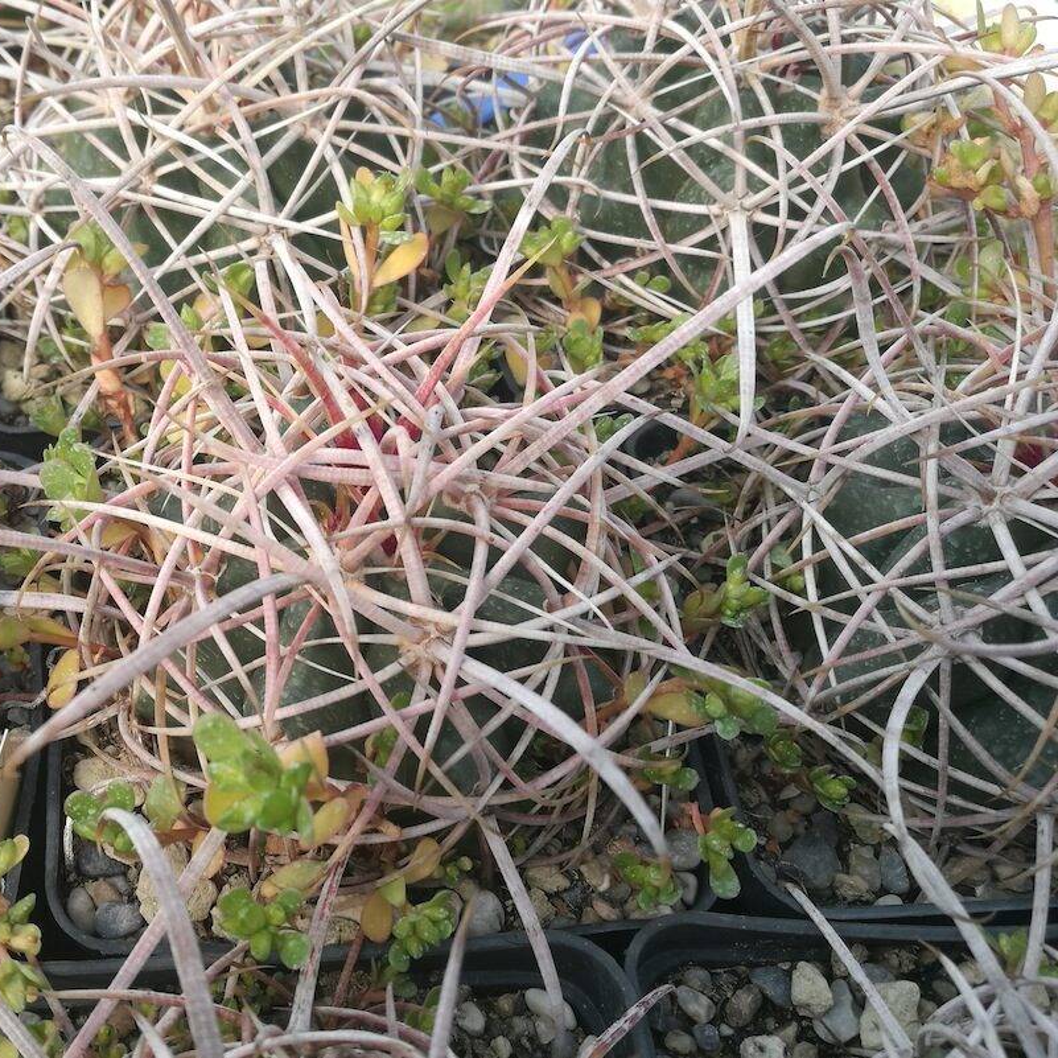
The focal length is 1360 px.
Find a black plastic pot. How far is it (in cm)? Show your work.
Position in the image: (119, 947)
Opposite edges: (44, 872), (709, 888)
Size in the image = √((709 - 44)² + (888 - 872)²) = 665 px
Real size ≈ 10.4 cm
Distance = focal length · real size / size in the image = 1360 · 10.4 / 665 = 21.3 cm
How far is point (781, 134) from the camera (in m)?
0.246
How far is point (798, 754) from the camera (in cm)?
21.8
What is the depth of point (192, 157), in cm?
24.8
